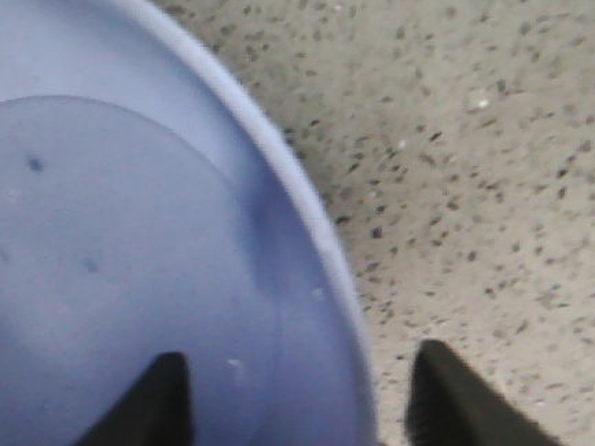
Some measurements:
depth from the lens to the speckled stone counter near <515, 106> 0.16 m
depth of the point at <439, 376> 0.10 m
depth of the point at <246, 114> 0.09 m
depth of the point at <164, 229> 0.16 m
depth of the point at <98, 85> 0.15 m
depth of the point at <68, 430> 0.17 m
